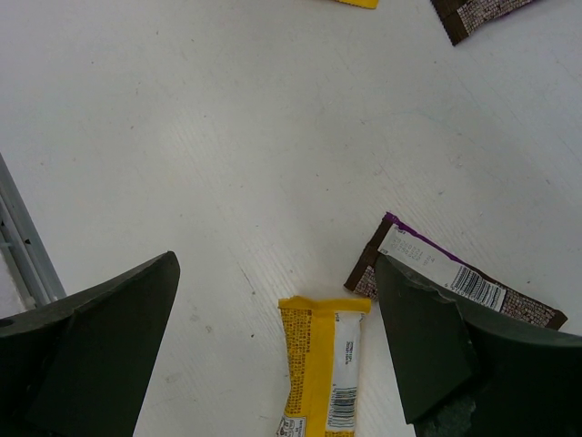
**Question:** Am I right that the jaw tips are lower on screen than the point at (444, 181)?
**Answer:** yes

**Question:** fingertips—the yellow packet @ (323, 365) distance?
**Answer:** approx. 121 millimeters

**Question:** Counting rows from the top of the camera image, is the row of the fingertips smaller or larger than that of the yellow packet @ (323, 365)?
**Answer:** smaller

